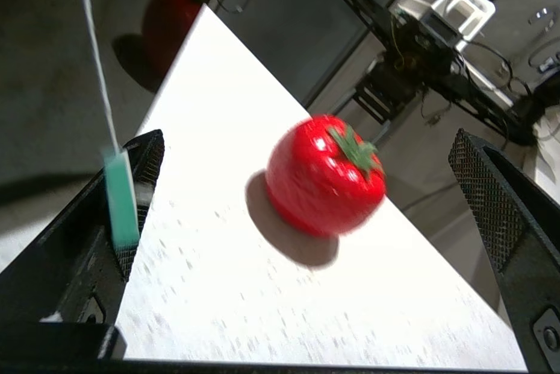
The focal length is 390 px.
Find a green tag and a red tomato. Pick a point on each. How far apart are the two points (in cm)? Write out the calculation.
Green tag: at (120, 204), depth: about 8.6 cm
Red tomato: at (326, 175), depth: about 22.2 cm
Offset across the image: about 6.2 cm
Depth offset = 22.2 - 8.6 = 13.6 cm
Total distance = sqrt(offset across the image^2 + depth offset^2) = sqrt(6.2^2 + 13.6^2) = 14.9 cm
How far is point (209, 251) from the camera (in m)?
0.211
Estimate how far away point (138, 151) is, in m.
0.102
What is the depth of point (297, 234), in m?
0.257
